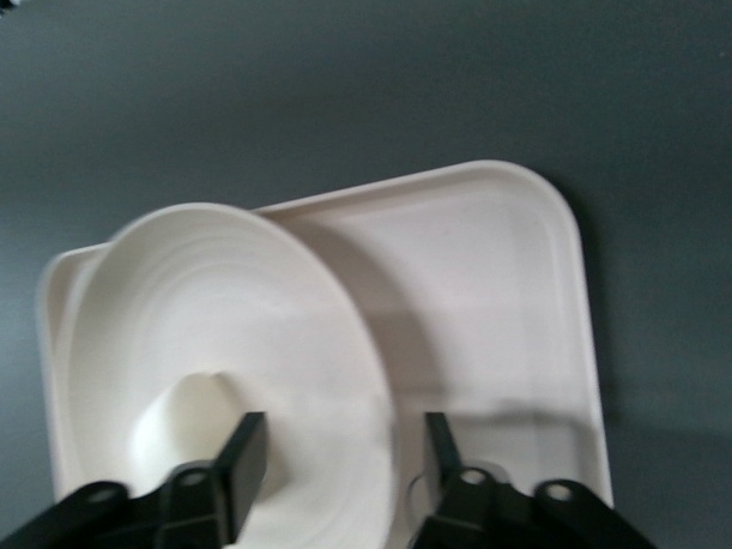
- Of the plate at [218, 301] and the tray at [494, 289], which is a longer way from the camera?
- The plate lies farther out.
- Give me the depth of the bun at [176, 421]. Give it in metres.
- The bun at [176, 421] sits about 0.20 metres away.
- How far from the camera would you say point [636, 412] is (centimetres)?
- 16 centimetres.
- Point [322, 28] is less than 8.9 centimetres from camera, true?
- No
